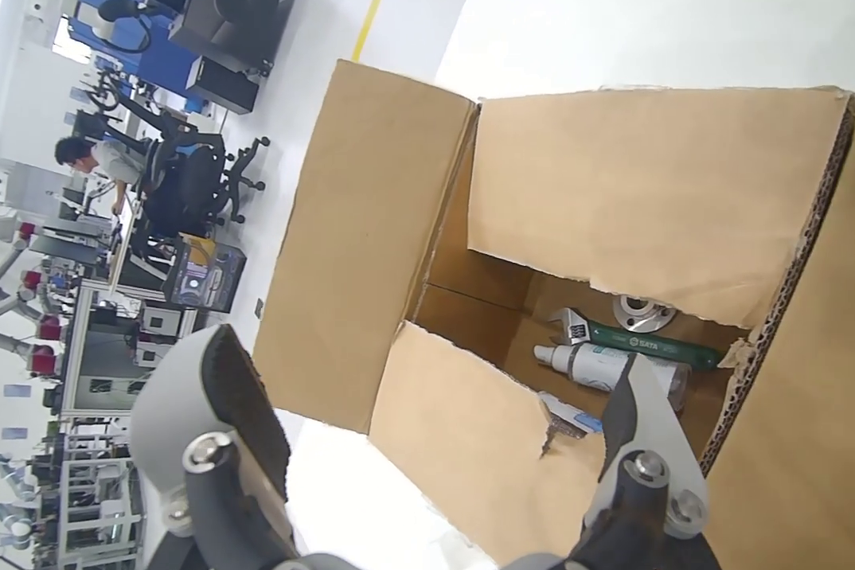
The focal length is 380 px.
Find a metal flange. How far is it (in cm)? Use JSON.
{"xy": [640, 311], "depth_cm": 34.2}
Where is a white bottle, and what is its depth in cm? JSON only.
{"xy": [588, 362], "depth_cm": 35.9}
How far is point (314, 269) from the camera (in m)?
0.34
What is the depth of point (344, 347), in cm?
34.9
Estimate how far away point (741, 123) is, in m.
0.18
